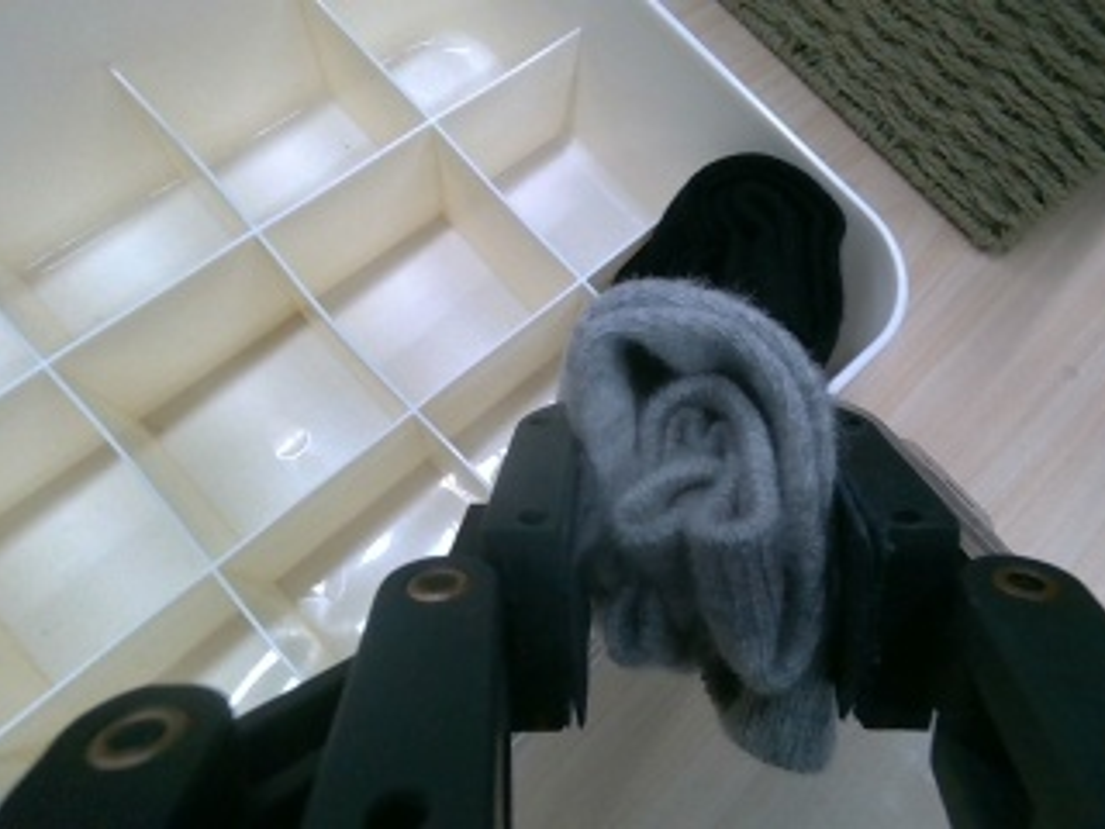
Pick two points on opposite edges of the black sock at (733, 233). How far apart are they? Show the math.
Physical size ≈ 4.9 cm
Opposite edges: (667, 208), (840, 276)
Size in the image = √((840 − 667)² + (276 − 208)²) = 186 px
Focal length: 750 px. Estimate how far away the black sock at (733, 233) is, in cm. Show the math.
Distance from the camera = focal length × physical size ÷ size in the image = 750 × 4.9 ÷ 186 = 19.8 cm
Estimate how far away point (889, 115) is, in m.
0.28
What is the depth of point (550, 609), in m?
0.07
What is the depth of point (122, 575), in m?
0.20
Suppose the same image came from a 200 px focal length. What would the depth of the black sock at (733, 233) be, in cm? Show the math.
Distance from the camera = focal length × physical size ÷ size in the image = 200 × 4.9 ÷ 186 = 5.3 cm
